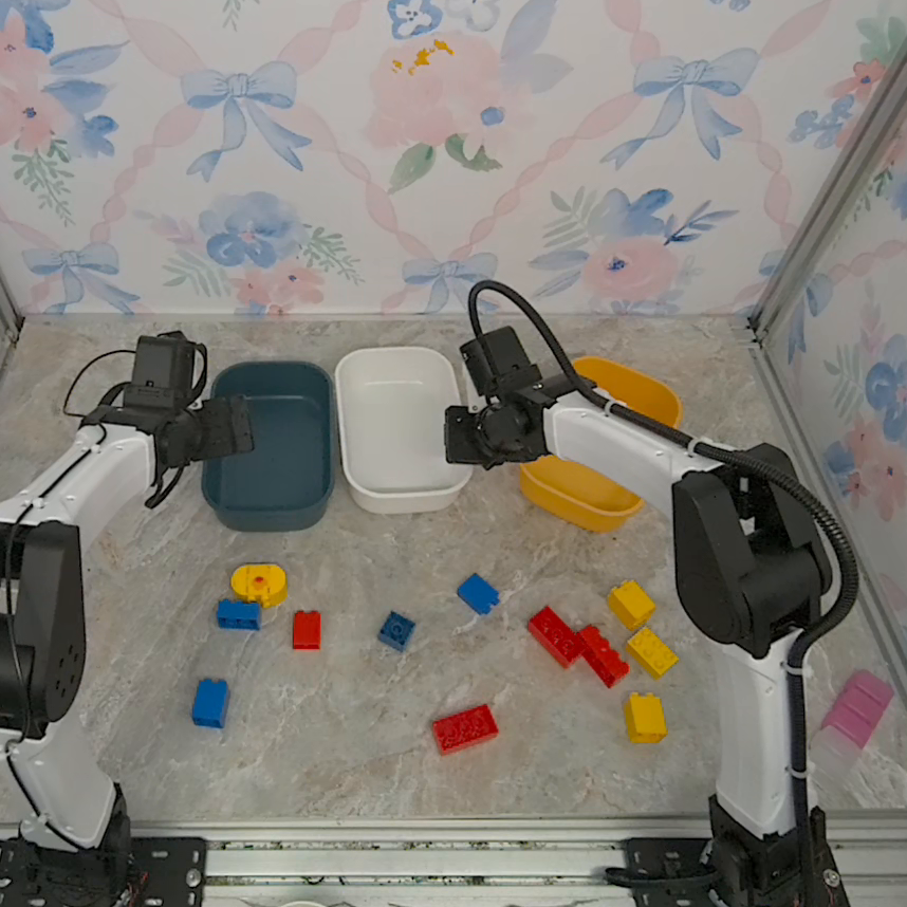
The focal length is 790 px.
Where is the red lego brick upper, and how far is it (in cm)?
(544, 627), 90.2 cm
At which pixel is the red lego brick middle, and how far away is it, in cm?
(595, 651), 87.0 cm
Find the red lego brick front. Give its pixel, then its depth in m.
(466, 728), 0.833 m
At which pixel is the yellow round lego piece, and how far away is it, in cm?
(266, 585), 92.1 cm
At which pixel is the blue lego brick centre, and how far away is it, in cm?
(480, 595), 94.4 cm
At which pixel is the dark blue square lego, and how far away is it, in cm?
(395, 632), 89.9 cm
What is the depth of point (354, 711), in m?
0.862
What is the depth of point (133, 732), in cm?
84.5
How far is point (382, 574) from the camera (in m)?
0.964
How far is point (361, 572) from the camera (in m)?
0.965
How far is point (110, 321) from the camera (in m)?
1.233
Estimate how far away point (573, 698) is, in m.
0.872
